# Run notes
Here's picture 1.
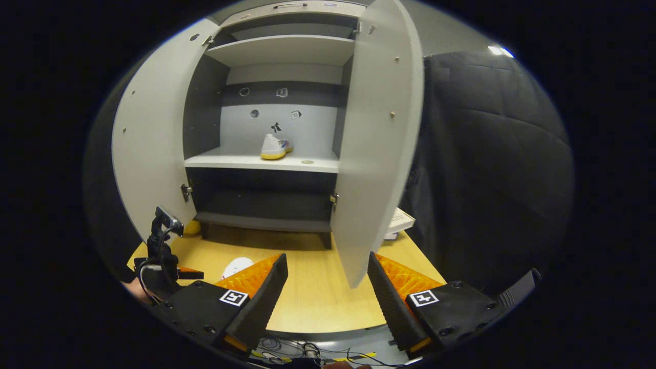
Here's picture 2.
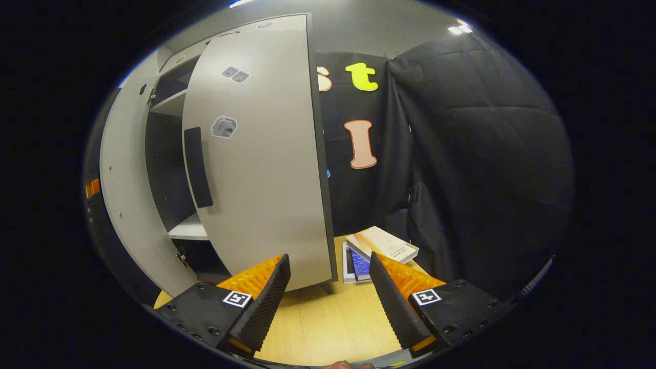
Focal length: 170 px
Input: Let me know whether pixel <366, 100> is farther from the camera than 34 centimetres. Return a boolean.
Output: True
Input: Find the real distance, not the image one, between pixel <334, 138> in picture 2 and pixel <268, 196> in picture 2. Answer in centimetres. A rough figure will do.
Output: 59
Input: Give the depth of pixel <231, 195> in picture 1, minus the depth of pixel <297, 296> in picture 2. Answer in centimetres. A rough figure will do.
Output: 13
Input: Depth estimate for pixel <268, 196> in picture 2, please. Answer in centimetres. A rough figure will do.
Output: 27
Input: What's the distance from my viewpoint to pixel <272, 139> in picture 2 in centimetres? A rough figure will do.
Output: 25
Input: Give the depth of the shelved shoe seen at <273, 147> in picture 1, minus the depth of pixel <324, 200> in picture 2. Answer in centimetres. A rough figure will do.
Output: 6
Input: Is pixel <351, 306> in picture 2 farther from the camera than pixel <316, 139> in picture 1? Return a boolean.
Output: False
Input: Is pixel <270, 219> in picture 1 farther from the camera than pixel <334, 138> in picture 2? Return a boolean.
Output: False
